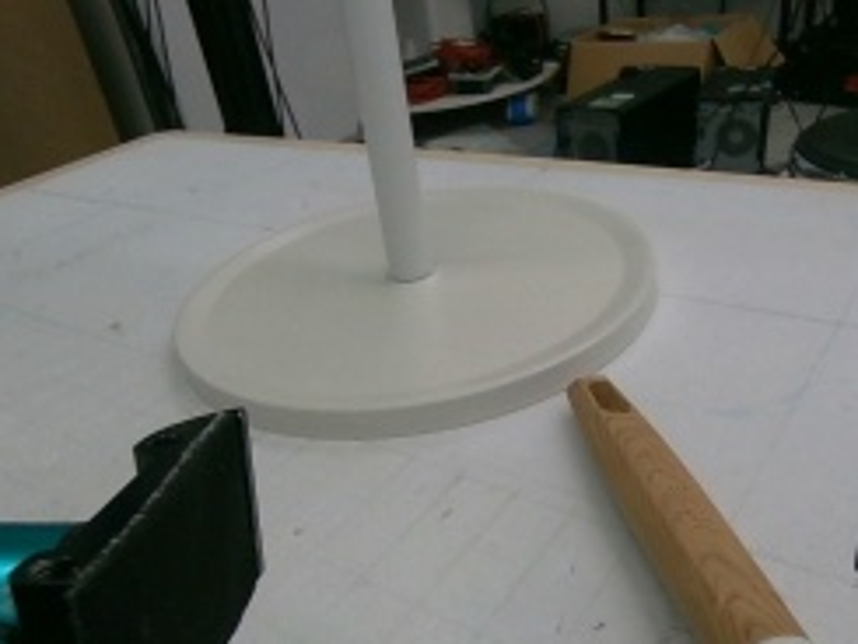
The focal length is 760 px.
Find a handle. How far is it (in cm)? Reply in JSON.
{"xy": [744, 628], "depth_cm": 15.6}
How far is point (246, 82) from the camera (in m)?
1.398
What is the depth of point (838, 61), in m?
2.421
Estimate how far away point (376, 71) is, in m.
0.284
